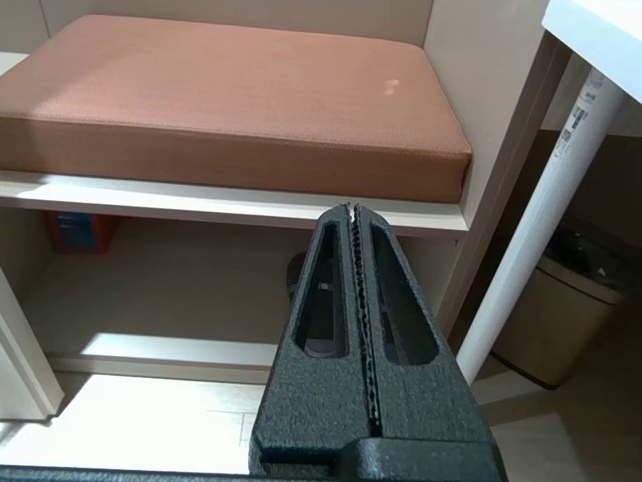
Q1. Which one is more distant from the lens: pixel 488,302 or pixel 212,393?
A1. Farther: pixel 212,393

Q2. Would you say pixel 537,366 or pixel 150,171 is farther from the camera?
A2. Pixel 537,366 is more distant.

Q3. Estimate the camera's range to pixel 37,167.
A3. 62.4 centimetres, roughly.

